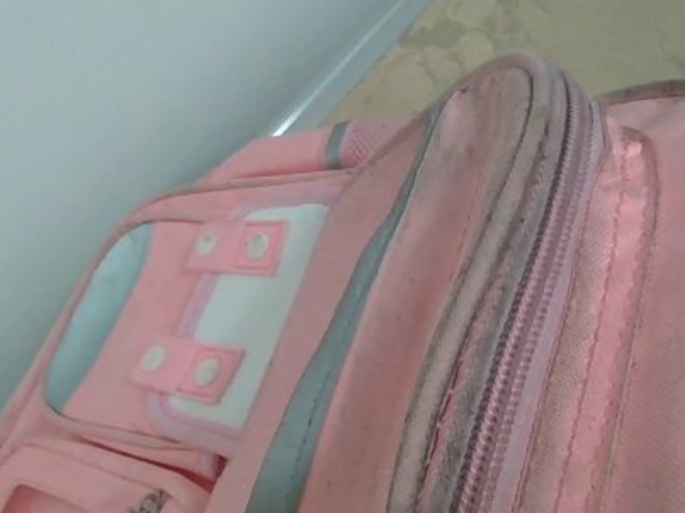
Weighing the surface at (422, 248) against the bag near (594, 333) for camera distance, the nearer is the bag near (594, 333).
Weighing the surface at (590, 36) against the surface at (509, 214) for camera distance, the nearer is the surface at (509, 214).
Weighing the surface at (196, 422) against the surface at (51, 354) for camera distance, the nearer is the surface at (196, 422).
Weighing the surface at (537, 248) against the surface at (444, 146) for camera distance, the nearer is the surface at (537, 248).
